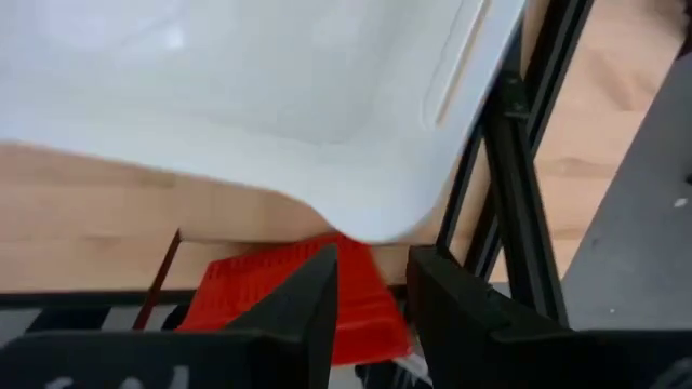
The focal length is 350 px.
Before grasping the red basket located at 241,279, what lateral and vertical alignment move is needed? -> Left: 8.4 cm, then down: 9.0 cm.
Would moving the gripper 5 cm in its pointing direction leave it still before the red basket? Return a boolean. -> True
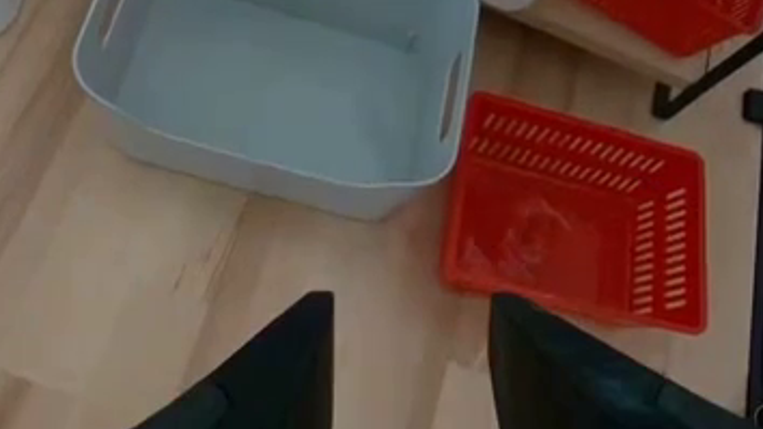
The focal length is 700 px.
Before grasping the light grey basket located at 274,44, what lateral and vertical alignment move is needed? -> Left: 6.5 cm, then up: 0.2 cm.
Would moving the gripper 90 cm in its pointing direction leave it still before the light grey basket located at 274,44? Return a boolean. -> False
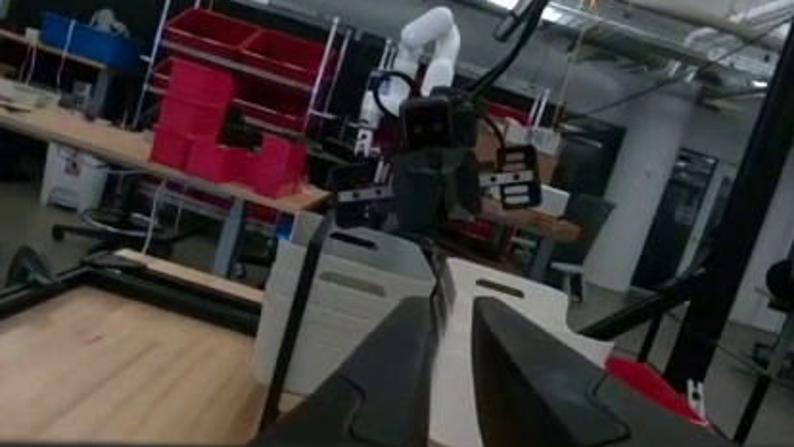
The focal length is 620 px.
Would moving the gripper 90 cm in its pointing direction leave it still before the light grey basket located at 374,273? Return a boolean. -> False
